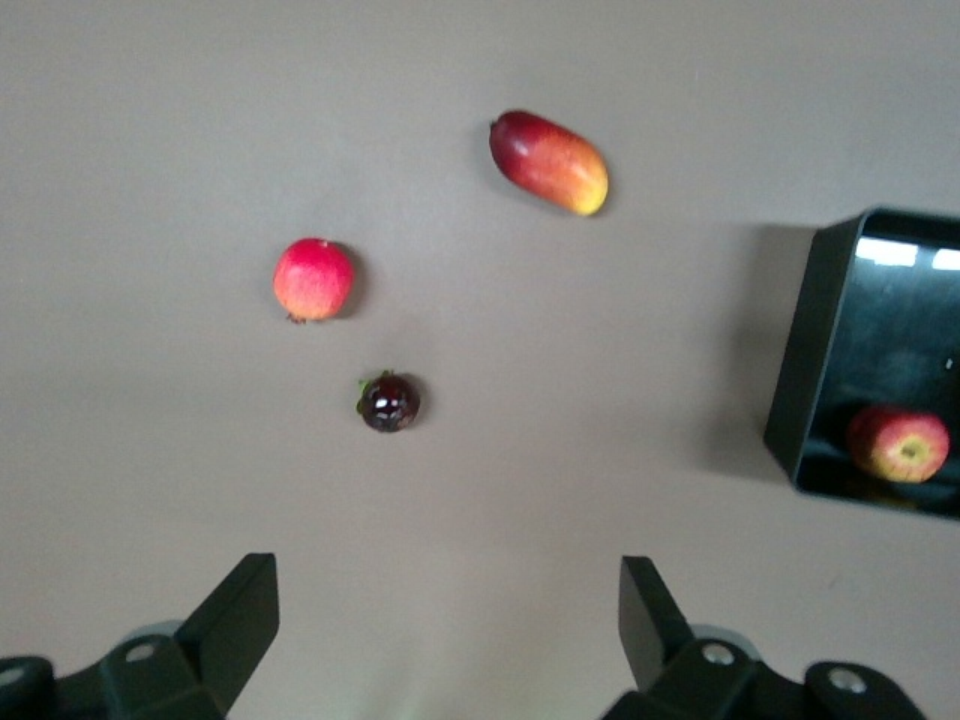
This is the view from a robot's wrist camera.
**Question:** In the wrist camera image, does the small dark berry-like fruit at 387,405 need to be moved right or left to be at the apple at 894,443?
**Answer:** right

**Question:** For the all-red round fruit at 315,270, the stationary target, which direction must the box at 875,330 be moved horizontally in the image?
**Answer:** left

**Question:** Is the all-red round fruit at 315,270 under 200 millimeters wide?
**Answer:** yes

**Question:** Does the small dark berry-like fruit at 387,405 measure under 28 millimeters across?
**Answer:** no

**Question:** Vertically in the frame, which direction is the box at 875,330 from the apple: down or up?
**Answer:** up

**Question:** Which way, up or down in the image, would the all-red round fruit at 315,270 have to slide to end up at the small dark berry-like fruit at 387,405?
**Answer:** down

